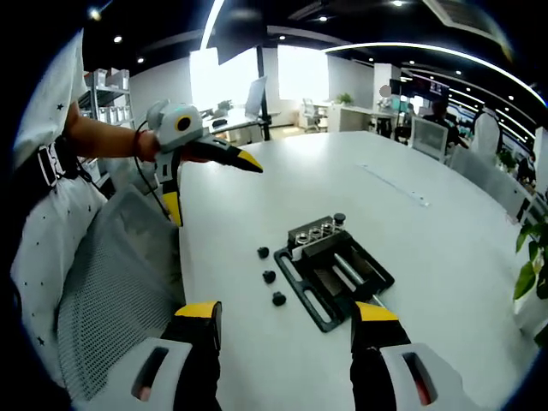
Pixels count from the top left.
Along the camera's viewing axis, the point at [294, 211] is 15.4 inches out.
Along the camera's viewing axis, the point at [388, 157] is 26.6 inches out.
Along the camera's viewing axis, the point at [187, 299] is 9.1 inches out.
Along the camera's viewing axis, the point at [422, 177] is 20.7 inches out.
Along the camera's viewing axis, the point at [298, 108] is 172.8 inches out.
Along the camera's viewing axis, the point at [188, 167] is 26.2 inches out.
